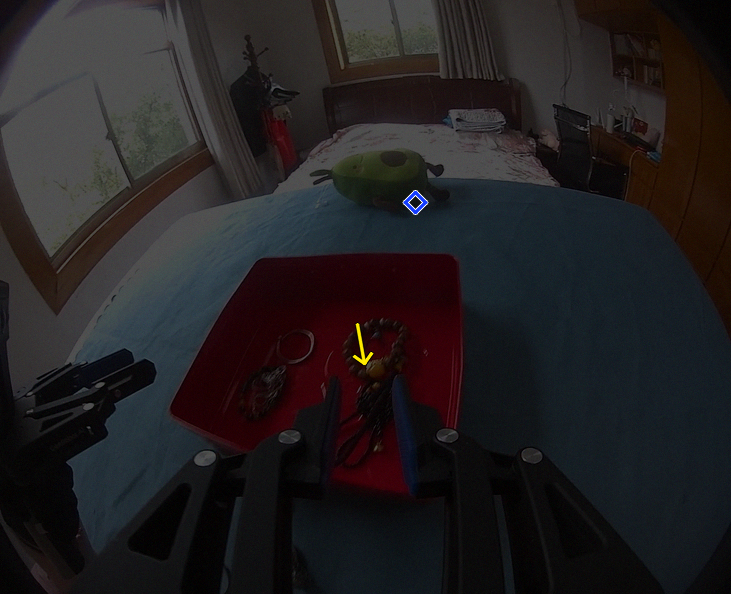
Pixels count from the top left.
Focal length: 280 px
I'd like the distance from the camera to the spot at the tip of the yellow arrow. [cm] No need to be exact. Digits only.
28

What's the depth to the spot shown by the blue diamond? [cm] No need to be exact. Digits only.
49

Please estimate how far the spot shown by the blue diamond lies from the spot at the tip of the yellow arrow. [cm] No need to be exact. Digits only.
34

